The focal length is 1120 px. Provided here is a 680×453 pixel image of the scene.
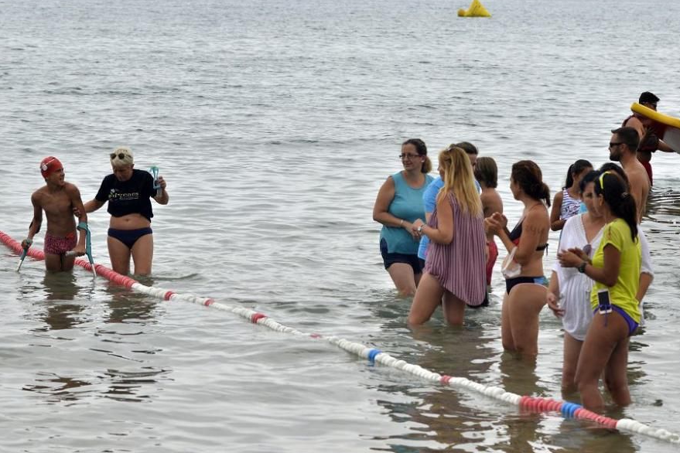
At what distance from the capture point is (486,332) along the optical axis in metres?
10.1

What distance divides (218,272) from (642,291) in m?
6.90

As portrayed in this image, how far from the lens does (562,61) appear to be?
62147 mm

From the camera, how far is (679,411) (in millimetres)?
8027

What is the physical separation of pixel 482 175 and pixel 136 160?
14641 mm

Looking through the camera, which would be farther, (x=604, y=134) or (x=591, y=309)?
(x=604, y=134)

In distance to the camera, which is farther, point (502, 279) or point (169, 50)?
point (169, 50)

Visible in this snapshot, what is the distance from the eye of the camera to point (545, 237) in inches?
312

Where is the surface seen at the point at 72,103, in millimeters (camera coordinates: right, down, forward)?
(-8093, -3731, 33941)

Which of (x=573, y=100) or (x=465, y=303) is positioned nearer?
(x=465, y=303)

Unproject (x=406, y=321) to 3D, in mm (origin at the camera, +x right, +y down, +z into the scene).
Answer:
(624, 895, 10494)

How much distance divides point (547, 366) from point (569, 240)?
224 cm

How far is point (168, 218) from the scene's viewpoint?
54.2ft

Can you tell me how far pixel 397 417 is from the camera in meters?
7.80

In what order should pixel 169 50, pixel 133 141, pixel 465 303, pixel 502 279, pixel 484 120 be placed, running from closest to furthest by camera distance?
pixel 465 303, pixel 502 279, pixel 133 141, pixel 484 120, pixel 169 50

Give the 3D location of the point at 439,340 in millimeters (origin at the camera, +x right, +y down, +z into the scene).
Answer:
(861, 992, 9735)

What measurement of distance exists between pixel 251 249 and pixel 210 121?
1584cm

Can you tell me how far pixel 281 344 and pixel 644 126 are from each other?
955 cm

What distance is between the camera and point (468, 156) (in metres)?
8.71

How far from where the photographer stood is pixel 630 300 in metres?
6.71

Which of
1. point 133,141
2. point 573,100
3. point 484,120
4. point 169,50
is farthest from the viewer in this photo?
point 169,50

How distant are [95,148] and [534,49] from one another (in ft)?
178

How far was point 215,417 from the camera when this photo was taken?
7.90 m
